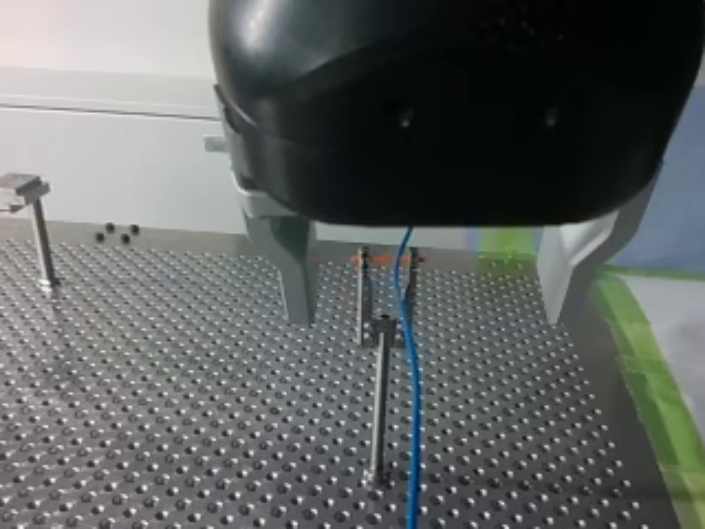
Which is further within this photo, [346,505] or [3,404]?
[3,404]

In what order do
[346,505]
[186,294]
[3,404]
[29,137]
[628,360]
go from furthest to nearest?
[29,137] > [186,294] > [628,360] > [3,404] > [346,505]

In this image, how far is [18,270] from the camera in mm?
714

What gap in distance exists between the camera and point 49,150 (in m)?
1.274

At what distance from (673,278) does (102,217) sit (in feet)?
3.361

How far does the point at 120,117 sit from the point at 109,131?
0.034 metres

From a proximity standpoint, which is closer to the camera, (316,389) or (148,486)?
(148,486)

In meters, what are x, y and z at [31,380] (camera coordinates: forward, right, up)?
(0.538, -0.252, -0.092)

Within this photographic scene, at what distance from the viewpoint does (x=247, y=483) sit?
1.443 ft

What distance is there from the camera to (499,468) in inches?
18.09

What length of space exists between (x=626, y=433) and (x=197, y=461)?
1.042 ft

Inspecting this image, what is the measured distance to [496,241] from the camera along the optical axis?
2.680ft

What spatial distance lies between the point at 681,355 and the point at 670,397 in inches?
3.15

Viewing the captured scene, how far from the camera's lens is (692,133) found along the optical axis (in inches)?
41.76

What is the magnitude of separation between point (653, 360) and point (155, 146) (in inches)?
38.02

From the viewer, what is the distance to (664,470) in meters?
0.463

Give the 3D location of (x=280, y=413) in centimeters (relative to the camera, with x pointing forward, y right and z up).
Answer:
(51.0, -5.5, -11.4)

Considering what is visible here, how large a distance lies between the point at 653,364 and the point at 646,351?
0.021 m

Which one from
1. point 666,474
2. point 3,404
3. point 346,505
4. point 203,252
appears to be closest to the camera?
point 346,505

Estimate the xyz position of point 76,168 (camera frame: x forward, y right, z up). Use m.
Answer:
(1.285, -0.516, 0.179)

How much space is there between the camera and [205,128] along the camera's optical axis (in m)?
1.238

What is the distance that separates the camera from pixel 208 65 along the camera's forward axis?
1416 mm
